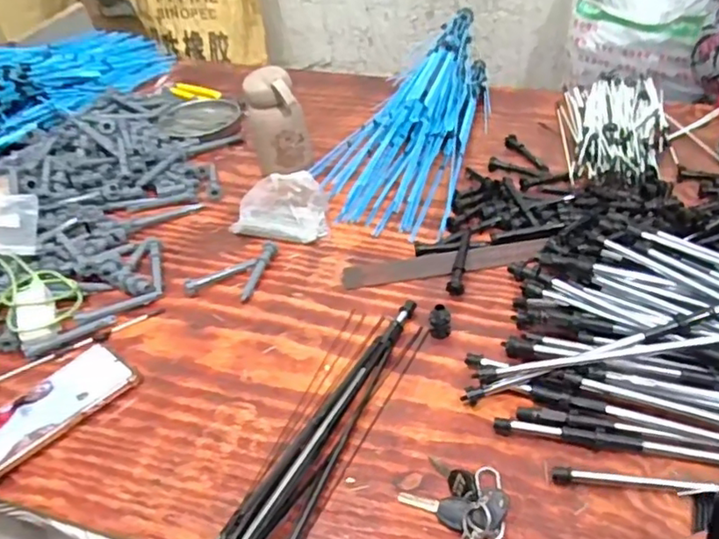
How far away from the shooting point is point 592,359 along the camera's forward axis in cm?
58.4

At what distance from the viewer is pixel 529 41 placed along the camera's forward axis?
172.5 centimetres

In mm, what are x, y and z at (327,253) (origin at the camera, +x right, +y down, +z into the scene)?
(-36, -19, 797)

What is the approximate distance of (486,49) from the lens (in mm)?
1782

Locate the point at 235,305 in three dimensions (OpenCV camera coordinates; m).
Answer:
(-0.142, 0.044, 0.753)

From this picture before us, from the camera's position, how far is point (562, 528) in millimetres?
485

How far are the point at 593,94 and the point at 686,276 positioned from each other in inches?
17.73

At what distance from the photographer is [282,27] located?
2.051m

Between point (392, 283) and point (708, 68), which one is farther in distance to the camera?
point (708, 68)

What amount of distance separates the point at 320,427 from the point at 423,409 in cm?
10.1

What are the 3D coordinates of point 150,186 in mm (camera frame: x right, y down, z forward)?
(-289, -113, 934)

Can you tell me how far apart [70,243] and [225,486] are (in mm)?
430

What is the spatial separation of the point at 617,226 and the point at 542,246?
8.9cm

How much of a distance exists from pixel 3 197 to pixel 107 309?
0.811 feet

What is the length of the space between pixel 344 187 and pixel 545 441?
466 mm

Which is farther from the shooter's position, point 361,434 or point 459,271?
point 459,271

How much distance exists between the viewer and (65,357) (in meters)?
0.726

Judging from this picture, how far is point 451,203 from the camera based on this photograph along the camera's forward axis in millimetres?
813

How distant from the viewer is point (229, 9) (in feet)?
5.868

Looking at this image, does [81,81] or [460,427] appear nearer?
[460,427]

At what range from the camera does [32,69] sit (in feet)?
3.755

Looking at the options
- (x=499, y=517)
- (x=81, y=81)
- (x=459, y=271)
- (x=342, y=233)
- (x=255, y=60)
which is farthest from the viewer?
(x=255, y=60)

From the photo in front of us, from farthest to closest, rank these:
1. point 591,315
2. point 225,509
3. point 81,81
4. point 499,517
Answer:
point 81,81 > point 591,315 > point 225,509 > point 499,517
